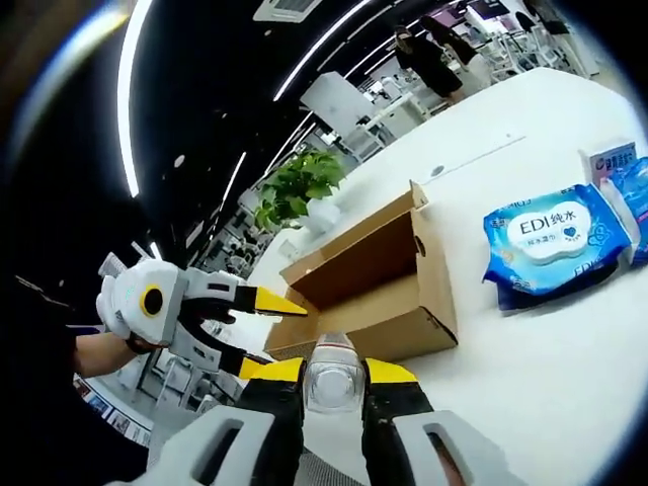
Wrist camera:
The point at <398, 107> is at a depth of 2.36 meters.
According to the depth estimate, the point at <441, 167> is 0.45 meters from the camera.
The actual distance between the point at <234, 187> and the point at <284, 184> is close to 5.41 meters.
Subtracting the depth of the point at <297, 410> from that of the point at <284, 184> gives 0.60 meters.
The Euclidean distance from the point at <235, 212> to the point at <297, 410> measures 6.10 meters.
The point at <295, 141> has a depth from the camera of 5.27 meters.
